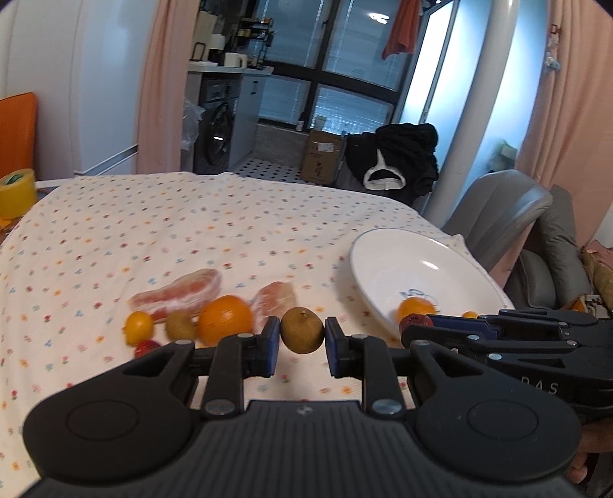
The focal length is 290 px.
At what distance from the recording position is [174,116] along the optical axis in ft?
3.395

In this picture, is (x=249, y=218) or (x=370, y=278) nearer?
(x=370, y=278)

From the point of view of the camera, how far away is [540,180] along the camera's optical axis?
0.859 meters

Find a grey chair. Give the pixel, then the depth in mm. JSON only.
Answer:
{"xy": [498, 207], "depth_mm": 967}

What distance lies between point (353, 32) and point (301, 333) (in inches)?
114.69

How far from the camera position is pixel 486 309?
0.300 meters

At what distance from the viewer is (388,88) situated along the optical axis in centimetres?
230.6

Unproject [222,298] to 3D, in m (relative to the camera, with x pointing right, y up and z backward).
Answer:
(-0.062, -0.033, -0.211)

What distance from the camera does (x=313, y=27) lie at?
82.05 inches

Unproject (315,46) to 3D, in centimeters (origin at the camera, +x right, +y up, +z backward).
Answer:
(11.2, 200.4, -219.3)

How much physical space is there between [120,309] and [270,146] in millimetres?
2753

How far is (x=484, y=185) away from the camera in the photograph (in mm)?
1065

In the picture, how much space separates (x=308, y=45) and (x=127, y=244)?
109.81 inches

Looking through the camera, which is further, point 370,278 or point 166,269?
point 370,278

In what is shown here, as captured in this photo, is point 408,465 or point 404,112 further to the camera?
point 404,112

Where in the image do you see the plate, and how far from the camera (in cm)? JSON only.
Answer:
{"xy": [383, 268], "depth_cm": 33.6}

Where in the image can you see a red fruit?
(148, 348)

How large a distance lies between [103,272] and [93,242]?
0.200 feet

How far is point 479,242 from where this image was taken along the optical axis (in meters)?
1.014

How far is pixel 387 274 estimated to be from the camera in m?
0.334

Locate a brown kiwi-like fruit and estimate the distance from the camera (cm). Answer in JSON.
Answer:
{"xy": [302, 335], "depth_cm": 13.5}
